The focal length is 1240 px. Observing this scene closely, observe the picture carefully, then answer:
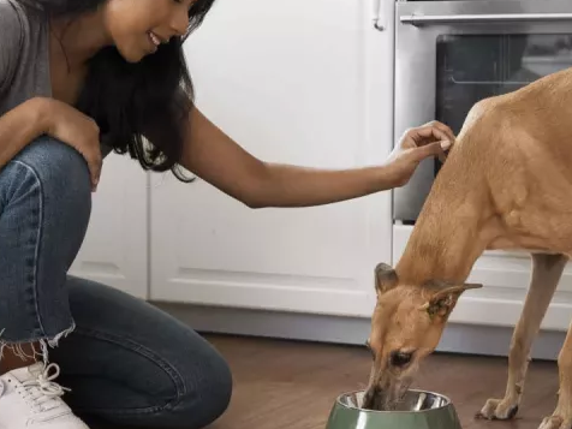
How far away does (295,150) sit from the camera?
3.46 m

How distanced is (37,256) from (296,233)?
1419 millimetres

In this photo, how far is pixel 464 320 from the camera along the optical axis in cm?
328

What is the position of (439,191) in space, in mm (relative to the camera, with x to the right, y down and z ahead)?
(299, -45, 2408)

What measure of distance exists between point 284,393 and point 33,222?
910mm

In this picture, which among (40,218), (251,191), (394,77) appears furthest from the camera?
(394,77)

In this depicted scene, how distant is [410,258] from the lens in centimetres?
238

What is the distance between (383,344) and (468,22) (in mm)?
1224

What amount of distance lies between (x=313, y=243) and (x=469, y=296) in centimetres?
48

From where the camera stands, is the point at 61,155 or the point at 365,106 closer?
the point at 61,155

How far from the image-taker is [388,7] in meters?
3.30

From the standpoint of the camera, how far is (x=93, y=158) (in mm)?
2169

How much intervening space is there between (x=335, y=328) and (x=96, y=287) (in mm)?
1146

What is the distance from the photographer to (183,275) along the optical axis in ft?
11.9

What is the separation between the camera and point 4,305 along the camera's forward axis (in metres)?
2.17

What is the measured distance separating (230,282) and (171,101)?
126 centimetres

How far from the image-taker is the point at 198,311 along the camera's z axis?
3708mm

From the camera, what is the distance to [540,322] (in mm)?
2560

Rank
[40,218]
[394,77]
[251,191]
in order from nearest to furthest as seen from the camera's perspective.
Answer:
[40,218] → [251,191] → [394,77]

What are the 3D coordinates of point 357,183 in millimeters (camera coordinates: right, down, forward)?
(143, -62, 2470)

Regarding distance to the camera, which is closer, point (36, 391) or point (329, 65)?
point (36, 391)

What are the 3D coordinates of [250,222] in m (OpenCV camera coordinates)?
(-0.10, 0.02, 3.53)

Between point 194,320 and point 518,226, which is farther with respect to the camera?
point 194,320
